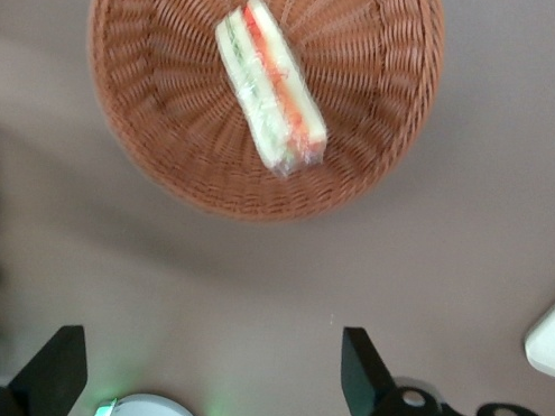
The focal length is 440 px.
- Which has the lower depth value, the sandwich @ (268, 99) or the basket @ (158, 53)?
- The sandwich is closest.
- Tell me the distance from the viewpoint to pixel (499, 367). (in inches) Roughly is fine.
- Estimated at 22 inches.
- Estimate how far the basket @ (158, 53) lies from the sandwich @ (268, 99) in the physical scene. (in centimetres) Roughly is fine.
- About 15 centimetres apart.
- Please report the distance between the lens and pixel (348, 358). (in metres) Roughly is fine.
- Pixel (348, 358) sits about 0.14 metres away.
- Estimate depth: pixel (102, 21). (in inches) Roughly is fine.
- Roughly 14 inches.
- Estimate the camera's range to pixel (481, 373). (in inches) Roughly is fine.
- 22 inches.
